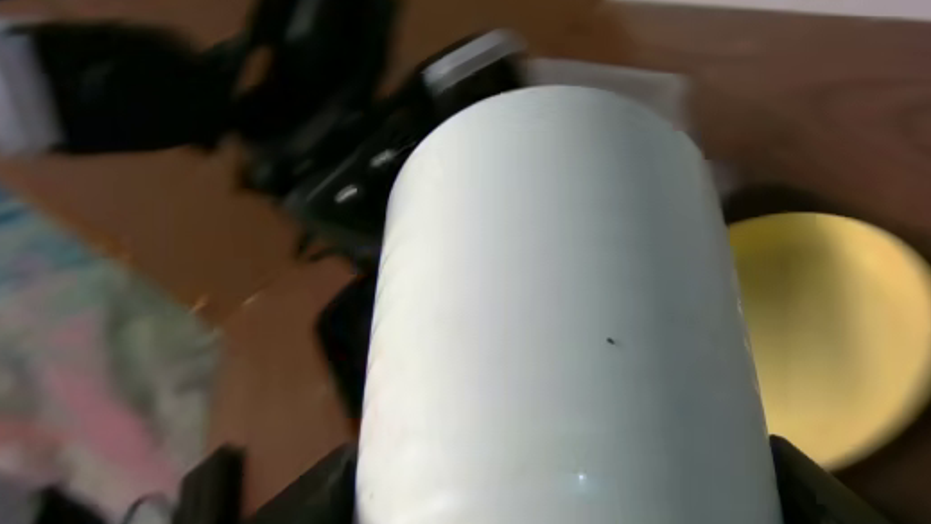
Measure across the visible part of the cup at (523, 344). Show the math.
Real size ≈ 6.0 cm
Opposite edges: (372, 344), (747, 344)
Apparent size = 747 - 372 = 375 px
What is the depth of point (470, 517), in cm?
7.0
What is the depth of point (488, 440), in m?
0.074
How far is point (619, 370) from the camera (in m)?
0.078
